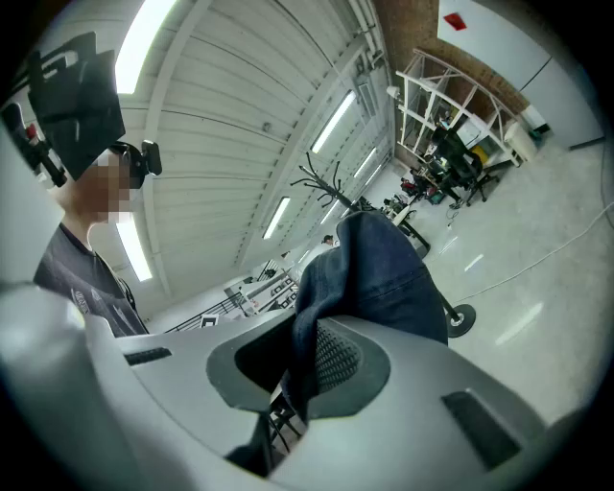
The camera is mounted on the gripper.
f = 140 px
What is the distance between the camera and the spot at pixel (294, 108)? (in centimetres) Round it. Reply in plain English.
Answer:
170 cm.
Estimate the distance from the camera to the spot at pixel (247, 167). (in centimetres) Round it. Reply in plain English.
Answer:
Looks like 202 cm.
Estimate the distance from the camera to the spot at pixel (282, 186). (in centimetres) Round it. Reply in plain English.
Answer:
297 cm, roughly.
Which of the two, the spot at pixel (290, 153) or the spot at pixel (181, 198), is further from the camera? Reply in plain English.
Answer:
It would be the spot at pixel (290, 153).
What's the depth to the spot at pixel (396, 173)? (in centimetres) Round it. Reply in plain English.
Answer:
Somewhere near 513 cm.
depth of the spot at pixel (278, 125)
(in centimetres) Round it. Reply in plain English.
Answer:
Maybe 179 cm.
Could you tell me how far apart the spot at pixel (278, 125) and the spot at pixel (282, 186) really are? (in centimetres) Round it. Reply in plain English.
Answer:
About 130 cm, straight-line.
